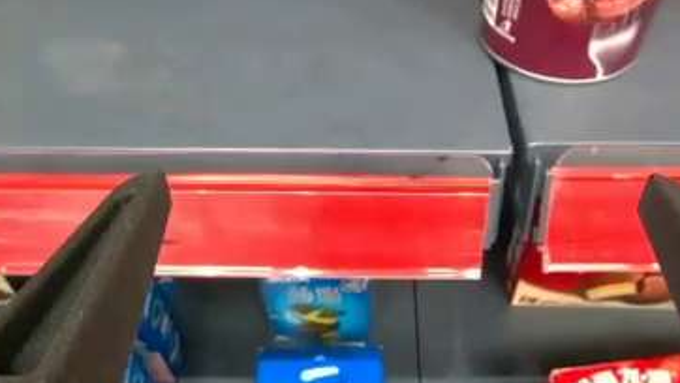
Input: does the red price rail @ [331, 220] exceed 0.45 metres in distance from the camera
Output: No
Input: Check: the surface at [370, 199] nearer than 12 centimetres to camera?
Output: No
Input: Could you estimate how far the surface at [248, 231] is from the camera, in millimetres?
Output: Around 233 millimetres
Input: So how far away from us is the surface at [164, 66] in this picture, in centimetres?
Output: Around 26.1 centimetres
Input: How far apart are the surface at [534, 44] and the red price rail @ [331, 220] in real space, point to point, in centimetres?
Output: Around 10.3 centimetres
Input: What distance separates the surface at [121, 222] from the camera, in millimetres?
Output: Around 104 millimetres
